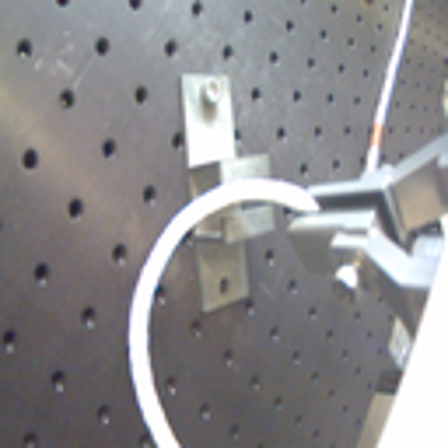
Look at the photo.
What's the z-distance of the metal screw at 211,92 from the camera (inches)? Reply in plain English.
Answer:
I'd estimate 6.8 in.
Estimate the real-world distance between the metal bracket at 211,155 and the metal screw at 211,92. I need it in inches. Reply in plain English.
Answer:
It comes to 0.9 in.
